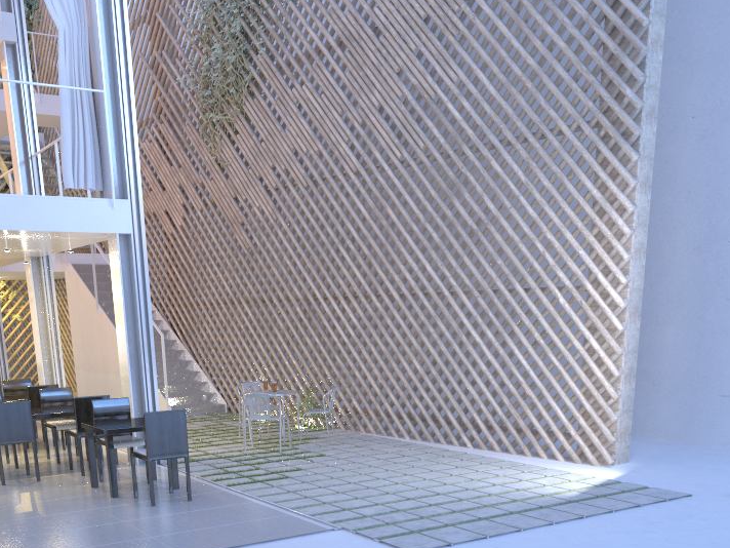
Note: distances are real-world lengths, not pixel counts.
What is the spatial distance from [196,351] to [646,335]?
388 centimetres

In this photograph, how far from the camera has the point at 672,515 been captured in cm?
335

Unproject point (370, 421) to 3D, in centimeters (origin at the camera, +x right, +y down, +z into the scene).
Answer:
(5, 100, 596)

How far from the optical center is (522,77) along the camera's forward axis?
16.5 ft

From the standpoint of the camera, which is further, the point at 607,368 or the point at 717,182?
the point at 717,182

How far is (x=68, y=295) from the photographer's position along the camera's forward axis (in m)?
8.31

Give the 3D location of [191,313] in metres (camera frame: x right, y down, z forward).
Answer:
(-1.54, 0.34, 7.77)

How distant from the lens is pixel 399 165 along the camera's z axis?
5703 mm

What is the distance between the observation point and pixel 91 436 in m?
4.05

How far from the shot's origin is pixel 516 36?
16.9 feet

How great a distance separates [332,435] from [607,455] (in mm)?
1986

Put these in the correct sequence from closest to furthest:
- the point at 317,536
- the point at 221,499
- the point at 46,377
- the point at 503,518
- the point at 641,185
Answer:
the point at 317,536, the point at 503,518, the point at 221,499, the point at 641,185, the point at 46,377

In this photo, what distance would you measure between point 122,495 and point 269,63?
3.77 m

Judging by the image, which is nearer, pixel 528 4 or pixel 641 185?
pixel 641 185

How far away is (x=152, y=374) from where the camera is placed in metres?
4.75

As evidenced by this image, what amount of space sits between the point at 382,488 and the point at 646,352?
2.37 m

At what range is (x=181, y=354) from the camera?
7.69 meters

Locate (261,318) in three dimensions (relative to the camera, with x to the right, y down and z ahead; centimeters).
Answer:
(-80, 34, 685)

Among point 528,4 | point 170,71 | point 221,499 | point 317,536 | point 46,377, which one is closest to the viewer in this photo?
point 317,536

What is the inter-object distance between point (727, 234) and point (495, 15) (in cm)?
172

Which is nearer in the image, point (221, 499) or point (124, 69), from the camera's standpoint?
point (221, 499)

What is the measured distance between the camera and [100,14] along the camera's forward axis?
4819 millimetres

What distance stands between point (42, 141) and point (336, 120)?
200 inches
